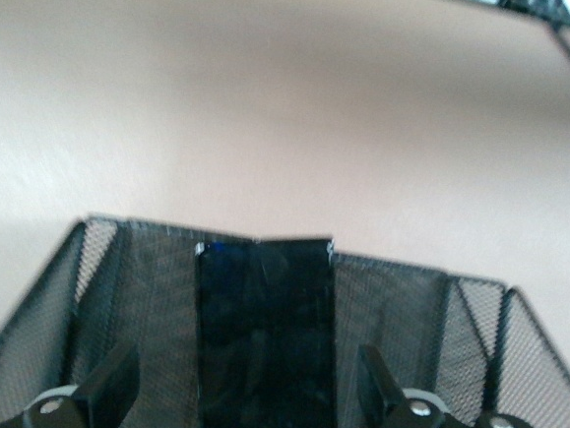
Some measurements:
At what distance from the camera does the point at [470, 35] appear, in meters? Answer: Looks like 0.306 m.
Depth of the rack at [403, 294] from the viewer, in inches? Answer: Somewhere near 11.2 in.
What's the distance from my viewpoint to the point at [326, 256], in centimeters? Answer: Roughly 19.3 cm.
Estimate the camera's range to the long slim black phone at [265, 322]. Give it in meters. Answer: About 0.187 m.
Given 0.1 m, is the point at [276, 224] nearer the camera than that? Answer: No
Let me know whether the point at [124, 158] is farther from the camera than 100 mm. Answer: Yes
